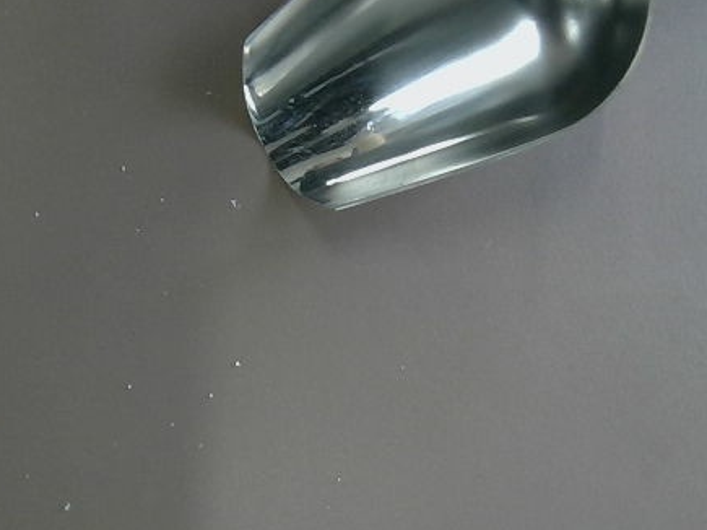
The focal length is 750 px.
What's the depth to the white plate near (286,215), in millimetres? I'd need a view that shows the white plate, and this one doesn't.
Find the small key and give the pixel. I can't tell, because I don't see any small key.
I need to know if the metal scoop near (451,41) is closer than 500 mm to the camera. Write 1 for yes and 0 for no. 1
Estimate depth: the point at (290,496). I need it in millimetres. 299 mm.
